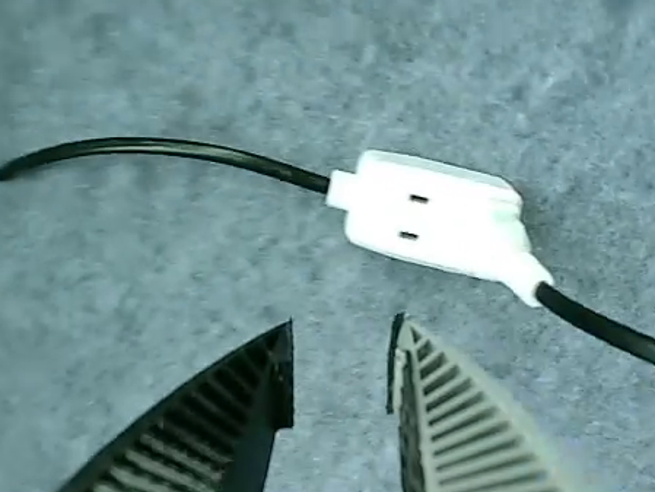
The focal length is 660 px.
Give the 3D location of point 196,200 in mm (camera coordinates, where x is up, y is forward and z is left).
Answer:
(16, 230, 46)

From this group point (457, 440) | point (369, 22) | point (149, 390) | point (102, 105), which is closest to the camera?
point (457, 440)

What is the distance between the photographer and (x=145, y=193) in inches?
9.13

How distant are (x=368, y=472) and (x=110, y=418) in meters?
0.107

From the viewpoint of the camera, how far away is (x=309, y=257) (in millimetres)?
232

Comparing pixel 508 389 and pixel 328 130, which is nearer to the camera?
pixel 328 130

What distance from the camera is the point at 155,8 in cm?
20.8

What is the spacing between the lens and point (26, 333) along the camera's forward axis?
26.0 cm

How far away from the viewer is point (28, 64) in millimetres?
221

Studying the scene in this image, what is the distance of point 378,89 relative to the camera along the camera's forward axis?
20.9 cm

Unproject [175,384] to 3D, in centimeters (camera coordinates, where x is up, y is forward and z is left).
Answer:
(-5.5, 25.8, 6.0)

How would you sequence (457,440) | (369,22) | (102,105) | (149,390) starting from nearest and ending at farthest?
1. (457,440)
2. (369,22)
3. (102,105)
4. (149,390)

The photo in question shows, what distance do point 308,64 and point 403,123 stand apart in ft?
0.116

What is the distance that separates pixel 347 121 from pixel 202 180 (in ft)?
0.179

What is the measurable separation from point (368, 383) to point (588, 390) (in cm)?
7.9

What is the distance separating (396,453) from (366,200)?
10.9 centimetres

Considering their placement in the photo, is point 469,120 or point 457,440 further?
point 469,120

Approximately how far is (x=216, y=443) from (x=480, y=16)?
6.03 inches

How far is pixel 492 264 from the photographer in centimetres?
19.5

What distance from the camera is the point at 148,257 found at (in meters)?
0.241

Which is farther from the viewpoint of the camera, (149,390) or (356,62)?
(149,390)

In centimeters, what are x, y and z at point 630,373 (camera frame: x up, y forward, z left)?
(-4.4, 23.1, -10.6)

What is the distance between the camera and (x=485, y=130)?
20.9 cm
